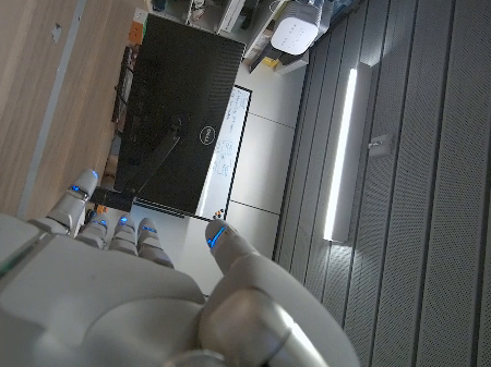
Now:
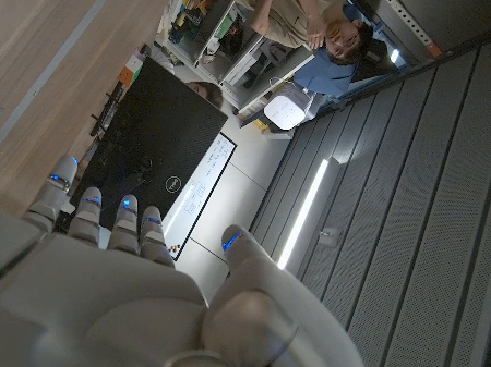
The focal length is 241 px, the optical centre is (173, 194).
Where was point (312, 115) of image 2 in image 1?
[325, 28]
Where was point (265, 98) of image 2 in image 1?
[269, 30]
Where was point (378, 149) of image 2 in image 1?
[413, 32]
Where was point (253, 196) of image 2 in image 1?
[283, 138]
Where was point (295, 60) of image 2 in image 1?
out of view
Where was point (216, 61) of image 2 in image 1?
[207, 13]
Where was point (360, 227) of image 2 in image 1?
[414, 121]
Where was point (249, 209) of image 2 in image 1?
[282, 151]
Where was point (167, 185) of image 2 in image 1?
[202, 138]
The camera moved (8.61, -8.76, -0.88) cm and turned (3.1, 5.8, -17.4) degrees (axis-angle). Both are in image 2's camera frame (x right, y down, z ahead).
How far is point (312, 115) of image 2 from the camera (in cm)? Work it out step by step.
Match in image 1: (325, 28)
Lens distortion: small, but non-square pixels can throw off triangulation
Depth ≈ 203.0 cm
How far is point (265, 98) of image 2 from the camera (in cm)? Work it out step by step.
Match in image 1: (269, 30)
Lens distortion: small, but non-square pixels can throw off triangulation
Depth ≈ 209.6 cm
